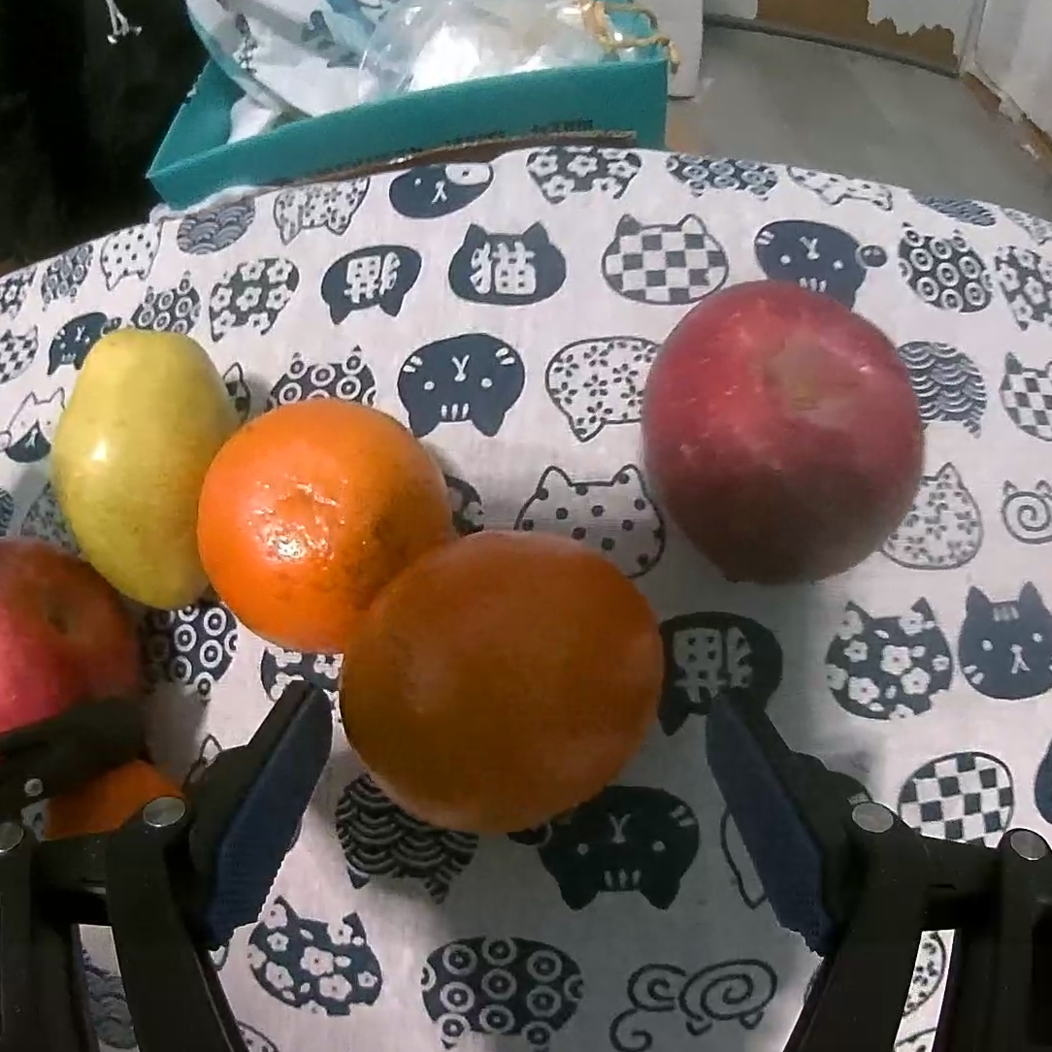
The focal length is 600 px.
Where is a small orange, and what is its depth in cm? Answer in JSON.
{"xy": [505, 672], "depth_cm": 9.8}
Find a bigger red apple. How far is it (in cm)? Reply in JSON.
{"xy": [25, 637], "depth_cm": 11.0}
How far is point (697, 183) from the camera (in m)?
0.18
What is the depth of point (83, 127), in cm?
37.8
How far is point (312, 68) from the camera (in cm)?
31.9
